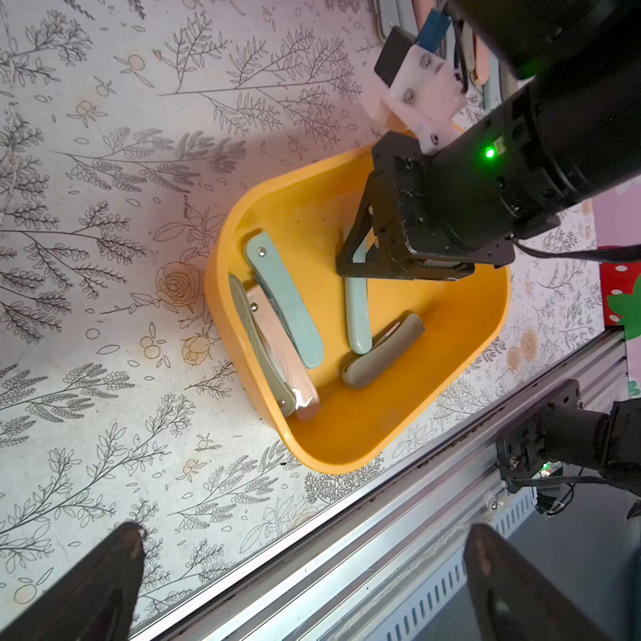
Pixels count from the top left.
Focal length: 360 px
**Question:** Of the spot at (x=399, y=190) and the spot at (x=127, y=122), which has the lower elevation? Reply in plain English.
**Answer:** The spot at (x=127, y=122) is lower.

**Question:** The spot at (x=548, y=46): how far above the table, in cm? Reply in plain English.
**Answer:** It's 16.7cm up.

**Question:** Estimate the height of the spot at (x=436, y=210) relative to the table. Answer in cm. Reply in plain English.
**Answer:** Its height is 10.3cm.

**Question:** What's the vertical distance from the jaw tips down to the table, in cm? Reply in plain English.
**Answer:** The drop is 15.4cm.

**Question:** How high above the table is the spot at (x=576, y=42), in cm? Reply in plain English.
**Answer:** Its height is 17.4cm.

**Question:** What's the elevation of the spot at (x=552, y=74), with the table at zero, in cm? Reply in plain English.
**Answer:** It's 16.3cm up.

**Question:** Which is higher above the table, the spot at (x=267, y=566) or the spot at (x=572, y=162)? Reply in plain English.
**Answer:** It's the spot at (x=572, y=162).

